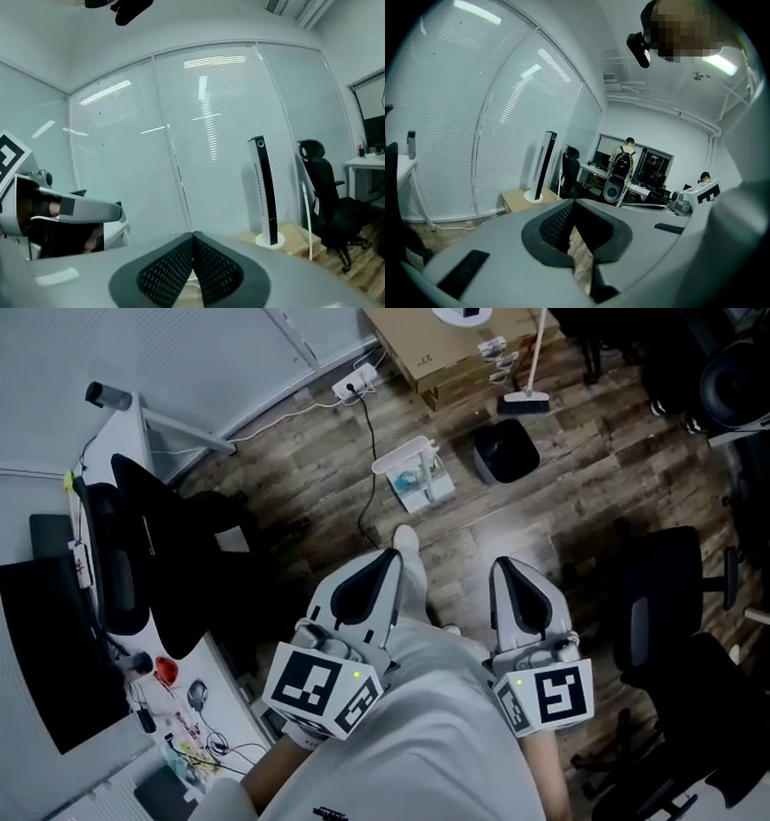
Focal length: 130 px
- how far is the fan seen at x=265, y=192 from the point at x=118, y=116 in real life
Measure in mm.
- 1462 mm
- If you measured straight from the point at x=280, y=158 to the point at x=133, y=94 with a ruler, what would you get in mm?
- 1573 mm
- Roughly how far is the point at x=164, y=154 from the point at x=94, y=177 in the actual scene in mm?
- 817 mm
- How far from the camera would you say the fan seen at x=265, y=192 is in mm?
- 805 mm
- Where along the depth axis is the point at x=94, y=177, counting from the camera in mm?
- 1181 mm
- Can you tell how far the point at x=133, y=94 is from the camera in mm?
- 1228 mm
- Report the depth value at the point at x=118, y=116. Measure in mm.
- 1217 mm
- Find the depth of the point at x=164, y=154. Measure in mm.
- 1168 mm
